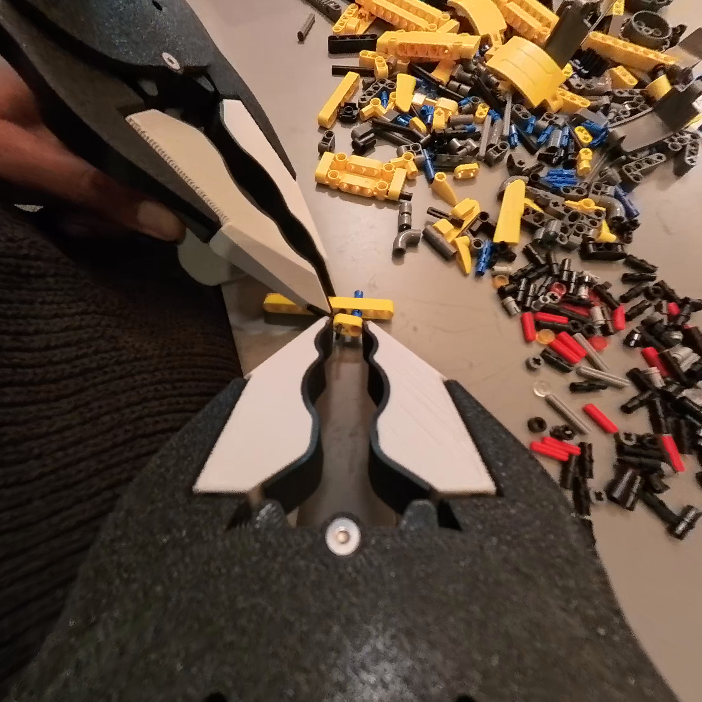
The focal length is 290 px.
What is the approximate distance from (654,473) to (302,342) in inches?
6.61

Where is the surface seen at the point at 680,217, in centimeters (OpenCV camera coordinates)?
(20.7, -8.4, 18.5)

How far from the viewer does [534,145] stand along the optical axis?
0.200 meters

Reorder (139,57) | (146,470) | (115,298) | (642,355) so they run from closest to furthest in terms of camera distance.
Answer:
(146,470) < (139,57) < (115,298) < (642,355)

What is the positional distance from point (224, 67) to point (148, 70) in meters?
0.049

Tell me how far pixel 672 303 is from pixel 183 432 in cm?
24.1

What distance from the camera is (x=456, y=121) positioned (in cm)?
20.4

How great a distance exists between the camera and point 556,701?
3.7 cm

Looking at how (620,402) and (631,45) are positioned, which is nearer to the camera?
(620,402)

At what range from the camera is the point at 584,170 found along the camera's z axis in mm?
191

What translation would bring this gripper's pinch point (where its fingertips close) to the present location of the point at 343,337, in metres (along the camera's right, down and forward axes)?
(-0.004, 0.007, 0.010)

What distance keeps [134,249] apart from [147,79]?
8.0cm

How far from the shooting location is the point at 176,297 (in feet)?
0.503

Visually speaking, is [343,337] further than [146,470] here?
Yes

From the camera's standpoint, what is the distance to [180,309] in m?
0.150

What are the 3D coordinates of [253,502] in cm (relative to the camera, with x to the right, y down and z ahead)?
(-2.1, 3.2, 6.3)

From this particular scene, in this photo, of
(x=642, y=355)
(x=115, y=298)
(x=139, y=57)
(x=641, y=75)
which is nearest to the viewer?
(x=139, y=57)

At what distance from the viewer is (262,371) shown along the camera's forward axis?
99mm

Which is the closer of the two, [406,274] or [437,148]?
[406,274]

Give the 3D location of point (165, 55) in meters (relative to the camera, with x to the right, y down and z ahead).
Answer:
(-0.067, -0.107, 0.107)

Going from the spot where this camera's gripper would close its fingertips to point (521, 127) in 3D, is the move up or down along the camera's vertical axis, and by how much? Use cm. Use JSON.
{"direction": "up", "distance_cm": 14.4}

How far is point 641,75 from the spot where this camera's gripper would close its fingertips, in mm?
300

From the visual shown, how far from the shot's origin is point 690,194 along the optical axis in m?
0.190

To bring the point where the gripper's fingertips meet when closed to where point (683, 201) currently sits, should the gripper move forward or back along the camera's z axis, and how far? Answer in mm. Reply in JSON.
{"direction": "forward", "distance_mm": 36}

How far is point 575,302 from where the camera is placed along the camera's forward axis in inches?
6.31

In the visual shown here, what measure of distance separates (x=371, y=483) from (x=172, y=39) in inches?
6.86

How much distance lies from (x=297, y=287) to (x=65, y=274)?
0.089 meters
